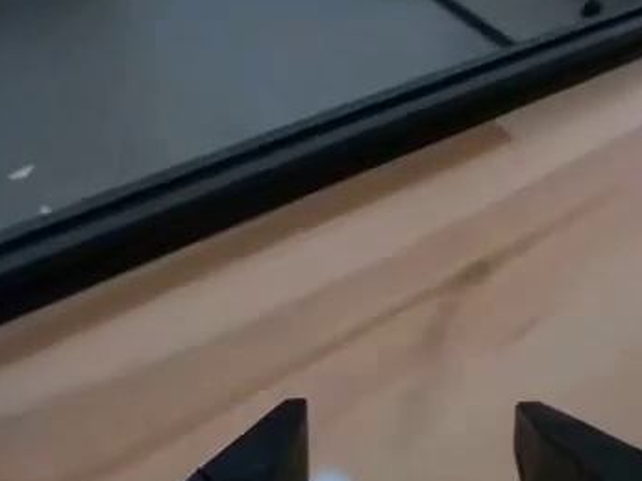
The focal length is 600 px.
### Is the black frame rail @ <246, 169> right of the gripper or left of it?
The answer is left.

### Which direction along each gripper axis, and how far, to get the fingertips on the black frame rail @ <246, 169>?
It's 61 mm to the left, 35 mm up and 133 mm forward.

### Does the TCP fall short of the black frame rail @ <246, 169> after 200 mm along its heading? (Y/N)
N.

